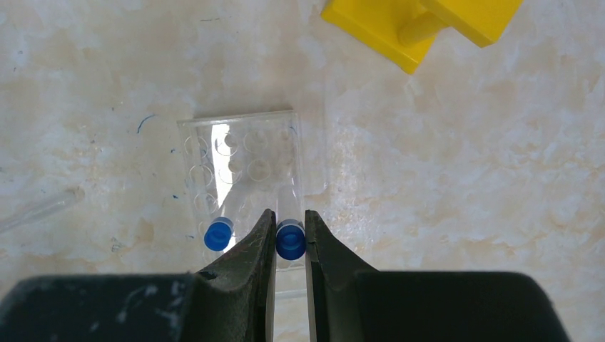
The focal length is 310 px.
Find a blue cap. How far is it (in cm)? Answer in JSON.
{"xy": [217, 236], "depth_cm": 15.2}
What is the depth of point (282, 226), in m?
0.134
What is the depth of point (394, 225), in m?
0.254
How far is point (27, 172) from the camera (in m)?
0.222
